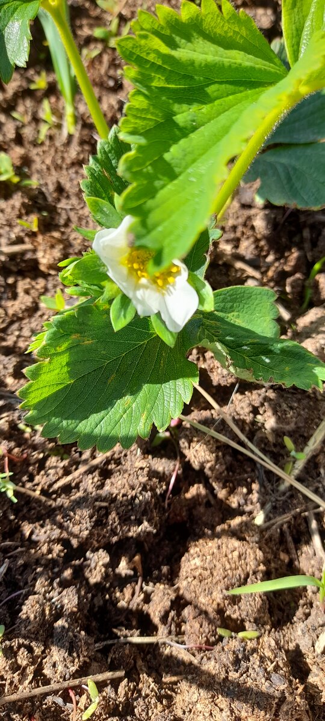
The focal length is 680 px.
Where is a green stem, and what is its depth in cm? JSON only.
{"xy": [250, 154], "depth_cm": 16.8}
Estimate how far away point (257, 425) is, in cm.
21.1
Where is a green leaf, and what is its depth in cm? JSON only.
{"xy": [105, 380], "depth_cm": 17.5}
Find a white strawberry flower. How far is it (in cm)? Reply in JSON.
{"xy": [144, 285], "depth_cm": 15.2}
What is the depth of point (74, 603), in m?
0.184
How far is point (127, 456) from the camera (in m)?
0.206
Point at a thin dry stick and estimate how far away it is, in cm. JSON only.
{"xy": [138, 640], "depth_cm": 18.4}
